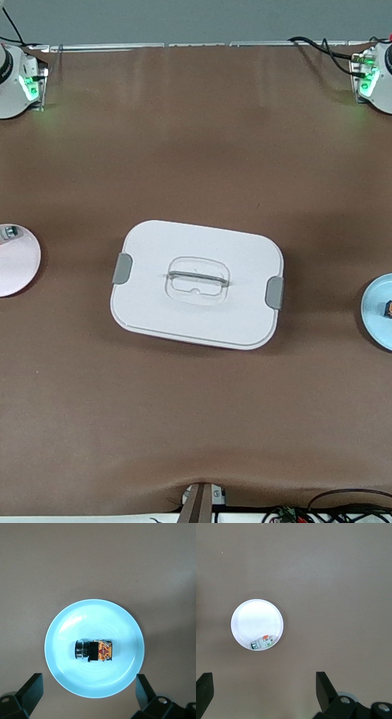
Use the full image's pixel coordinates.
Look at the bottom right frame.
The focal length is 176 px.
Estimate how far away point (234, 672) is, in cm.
65.7
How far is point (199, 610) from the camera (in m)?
0.632
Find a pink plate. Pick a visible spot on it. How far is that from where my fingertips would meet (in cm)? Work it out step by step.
Where the fingertips would meet: at (264, 674), depth ≈ 16.4 cm
Pink plate: at (249, 621), depth ≈ 62.8 cm
Forward = object depth − fingertip depth = 62.8 − 16.4 = 46.4 cm
Right of the fingertips ≈ -8.4 cm
Down from the fingertips ≈ -2.4 cm
Distance = √(forward² + right² + down²) = √(46.4² + (-8.4)² + (-2.4)²) = 47.2 cm
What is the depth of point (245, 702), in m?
0.671
